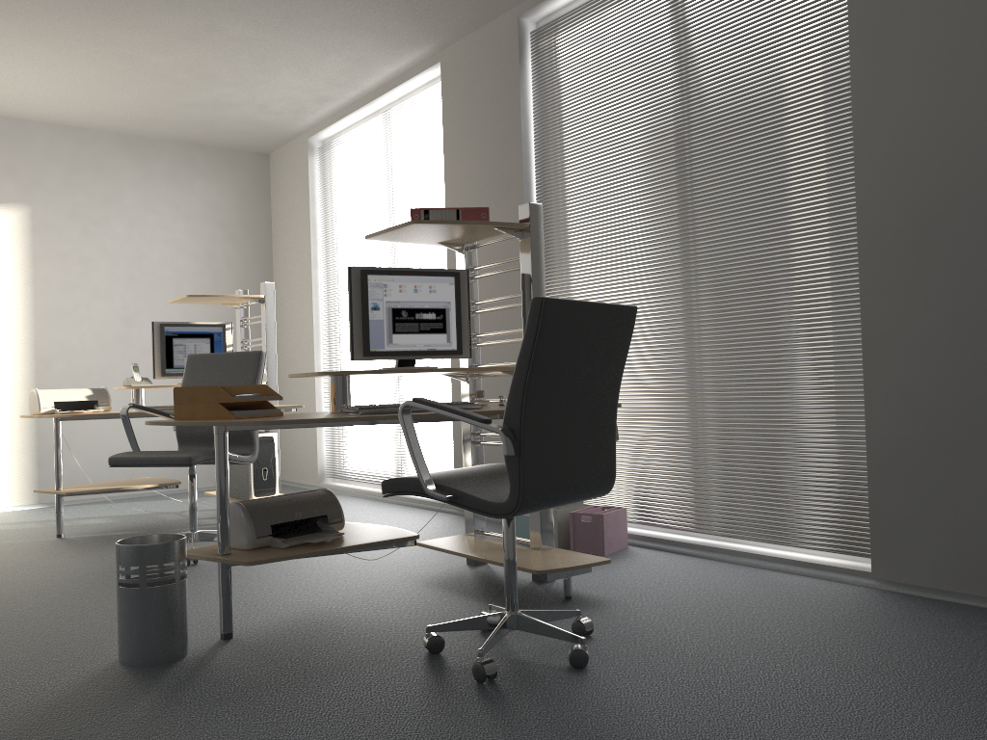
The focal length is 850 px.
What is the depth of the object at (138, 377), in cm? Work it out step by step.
Endpoints: (123, 383), (152, 383)
Physical size ≈ 19.1 cm
Apparent size = 152 - 123 = 29 px
Distance = focal length × physical size / apparent size = 850 × 19.1 / 29 = 559.8 cm
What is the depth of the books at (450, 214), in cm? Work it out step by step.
Endpoints: (410, 215), (489, 213)
Physical size ≈ 33.4 cm
Apparent size = √((489 - 410)² + (215 - 213)²) = 79 px
Distance = focal length × physical size / apparent size = 850 × 33.4 / 79 = 359.4 cm
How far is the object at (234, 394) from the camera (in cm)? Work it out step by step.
Endpoints: (174, 396), (276, 391)
Physical size ≈ 36.5 cm
Apparent size = √((276 - 174)² + (396 - 391)²) = 102 px
Distance = focal length × physical size / apparent size = 850 × 36.5 / 102 = 304.2 cm
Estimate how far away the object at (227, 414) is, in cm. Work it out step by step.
Endpoints: (174, 413), (281, 409)
Physical size ≈ 38.2 cm
Apparent size = √((281 - 174)² + (413 - 409)²) = 107 px
Distance = focal length × physical size / apparent size = 850 × 38.2 / 107 = 303.5 cm
